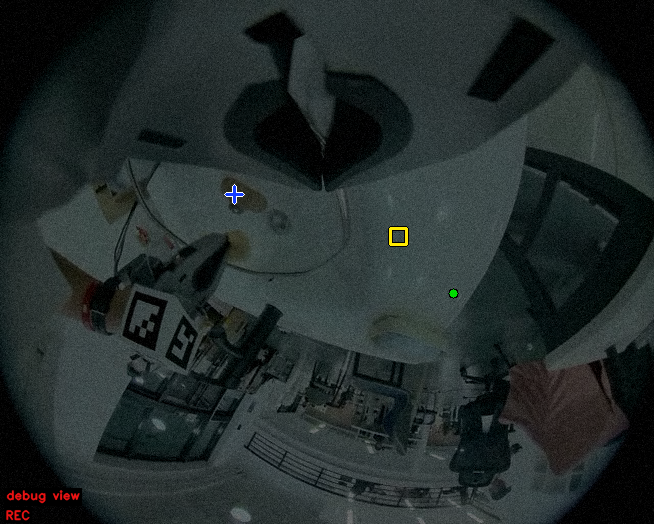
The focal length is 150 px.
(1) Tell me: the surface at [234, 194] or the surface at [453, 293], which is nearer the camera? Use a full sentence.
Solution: Looking at the surface at [234, 194] and the surface at [453, 293], the camera sits closer to the surface at [453, 293].
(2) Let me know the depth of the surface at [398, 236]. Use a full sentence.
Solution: The surface at [398, 236] sits 0.119 m from the camera.
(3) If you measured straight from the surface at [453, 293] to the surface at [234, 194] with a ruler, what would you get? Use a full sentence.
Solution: The real-world distance between the surface at [453, 293] and the surface at [234, 194] is approximately 0.284 m.
